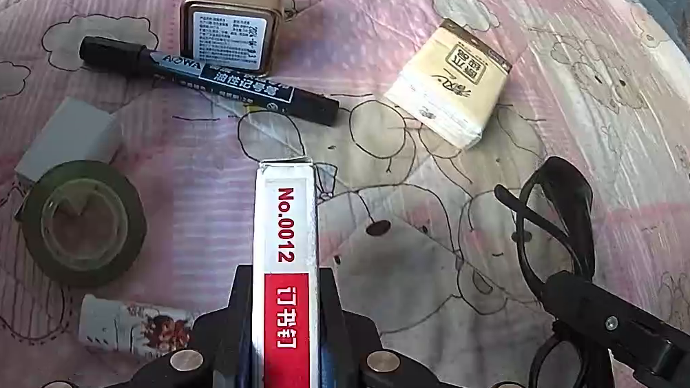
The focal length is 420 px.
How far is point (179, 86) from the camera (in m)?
0.20
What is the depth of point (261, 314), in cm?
9.0
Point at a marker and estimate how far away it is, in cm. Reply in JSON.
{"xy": [109, 55], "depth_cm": 19.4}
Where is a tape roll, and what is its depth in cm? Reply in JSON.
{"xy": [82, 220], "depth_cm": 14.9}
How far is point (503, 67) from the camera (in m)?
0.23
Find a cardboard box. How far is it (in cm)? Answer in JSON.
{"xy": [284, 229], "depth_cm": 9.8}
